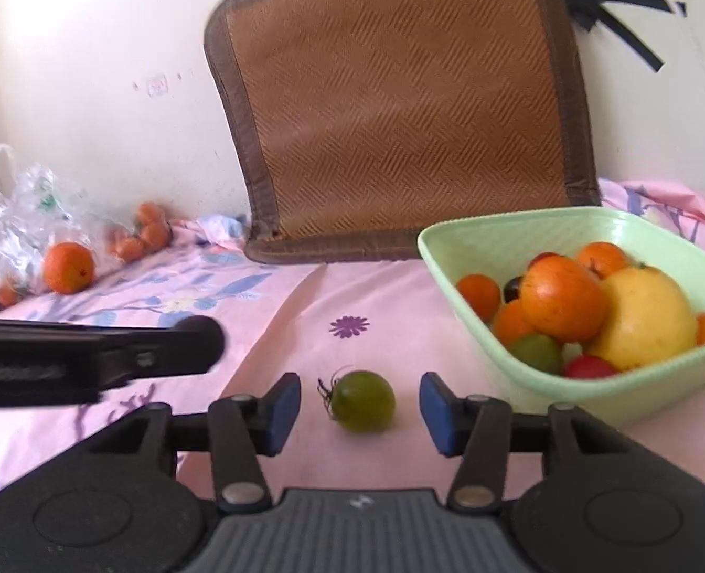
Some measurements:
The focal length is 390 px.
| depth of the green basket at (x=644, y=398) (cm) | 11 |
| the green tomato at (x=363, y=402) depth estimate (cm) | 16 |
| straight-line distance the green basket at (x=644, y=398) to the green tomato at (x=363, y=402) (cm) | 12 |
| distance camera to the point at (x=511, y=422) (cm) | 8 |
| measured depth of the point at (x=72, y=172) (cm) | 51 |
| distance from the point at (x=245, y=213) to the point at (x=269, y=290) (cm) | 20 |
